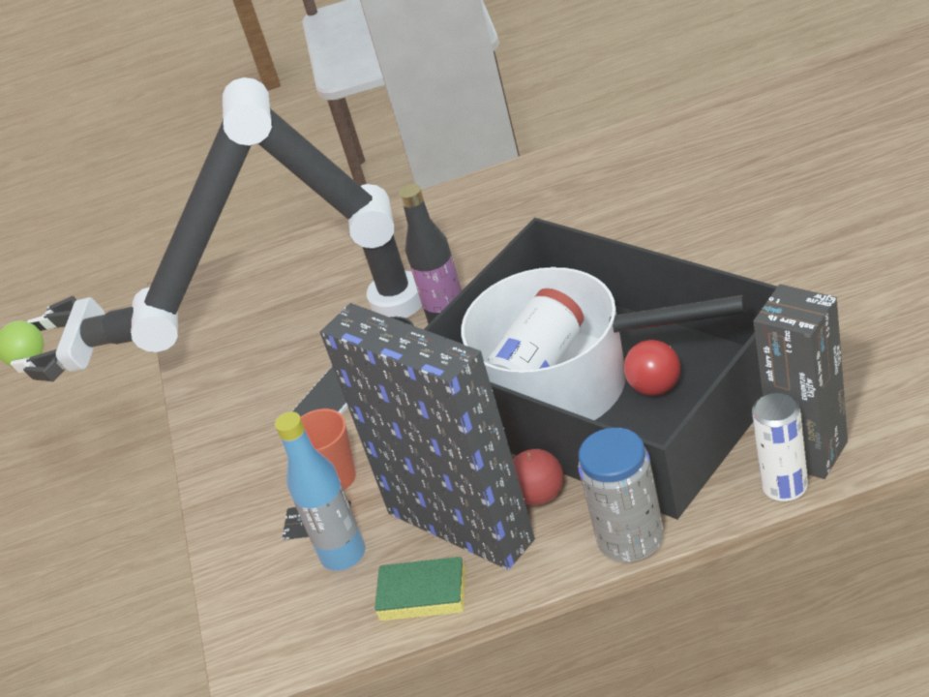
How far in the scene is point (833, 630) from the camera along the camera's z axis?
2638 mm

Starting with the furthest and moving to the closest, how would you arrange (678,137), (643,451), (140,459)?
(140,459)
(678,137)
(643,451)

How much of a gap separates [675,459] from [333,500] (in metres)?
0.404

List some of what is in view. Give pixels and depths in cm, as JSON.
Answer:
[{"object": "jar", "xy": [620, 495], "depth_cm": 167.2}, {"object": "bottle", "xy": [428, 255], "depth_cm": 204.2}]

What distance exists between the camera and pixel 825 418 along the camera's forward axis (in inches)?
68.19

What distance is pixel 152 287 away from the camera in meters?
2.035

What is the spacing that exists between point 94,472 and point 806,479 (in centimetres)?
203.4

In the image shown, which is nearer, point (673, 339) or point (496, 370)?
point (496, 370)

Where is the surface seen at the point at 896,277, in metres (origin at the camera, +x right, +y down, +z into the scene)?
(0.578, -0.095, 2.014)

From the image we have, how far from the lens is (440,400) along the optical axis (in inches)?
63.79

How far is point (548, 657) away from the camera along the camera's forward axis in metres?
2.730

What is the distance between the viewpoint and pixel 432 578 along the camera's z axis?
177.0 cm

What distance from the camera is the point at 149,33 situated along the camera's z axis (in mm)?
4928

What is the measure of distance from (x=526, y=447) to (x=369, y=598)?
276mm

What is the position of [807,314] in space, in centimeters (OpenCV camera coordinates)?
(37.7, -3.8, 165.5)

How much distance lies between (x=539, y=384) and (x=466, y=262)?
419 millimetres

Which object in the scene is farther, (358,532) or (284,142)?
(284,142)

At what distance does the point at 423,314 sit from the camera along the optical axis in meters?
2.177
